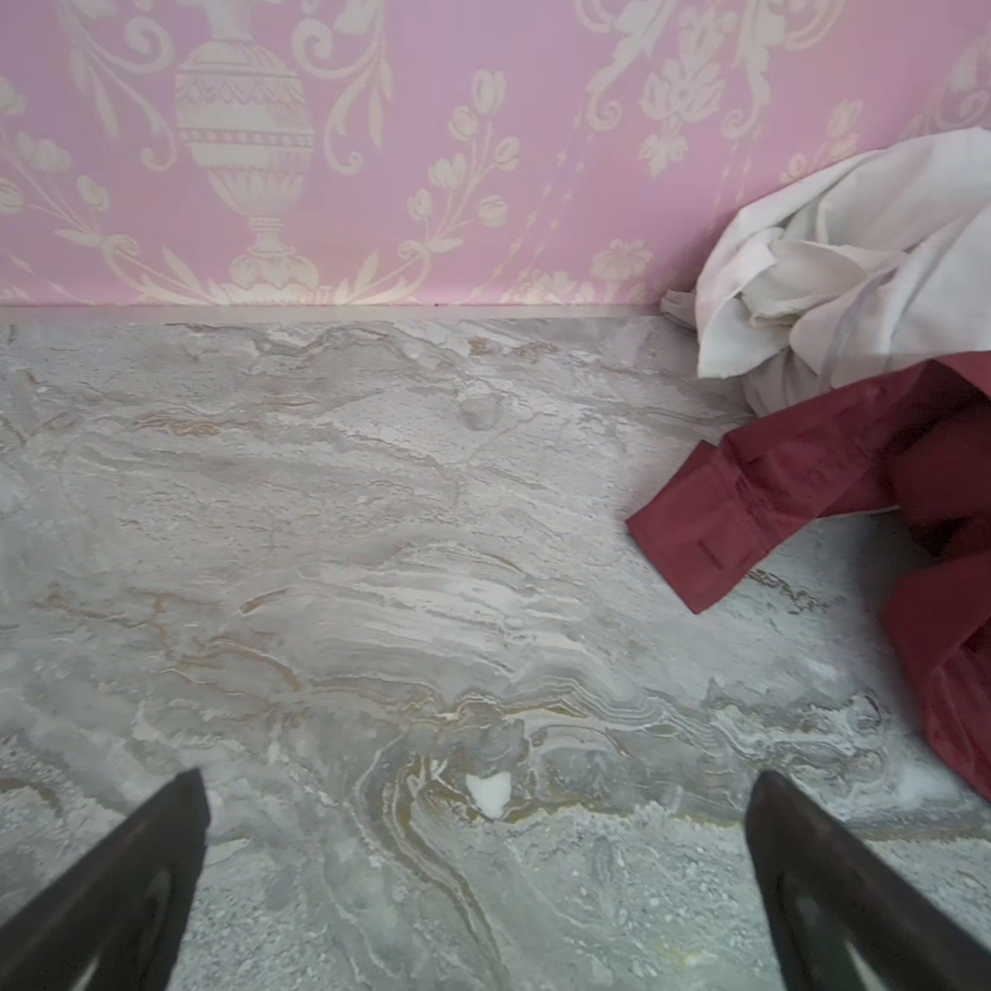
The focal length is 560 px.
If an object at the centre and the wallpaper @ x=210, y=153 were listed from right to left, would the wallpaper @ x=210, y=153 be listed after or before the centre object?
after
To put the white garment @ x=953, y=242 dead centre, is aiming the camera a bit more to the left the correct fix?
no
